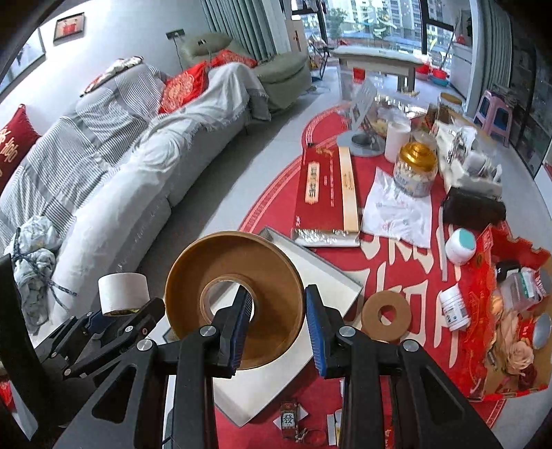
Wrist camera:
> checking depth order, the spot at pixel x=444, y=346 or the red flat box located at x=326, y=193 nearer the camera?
spot at pixel x=444, y=346
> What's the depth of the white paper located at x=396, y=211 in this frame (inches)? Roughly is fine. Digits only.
15
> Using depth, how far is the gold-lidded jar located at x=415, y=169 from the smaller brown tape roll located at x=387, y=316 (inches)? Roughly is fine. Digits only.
12
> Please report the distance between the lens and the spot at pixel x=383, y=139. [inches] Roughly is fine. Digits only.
21
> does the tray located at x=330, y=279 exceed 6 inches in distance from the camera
yes
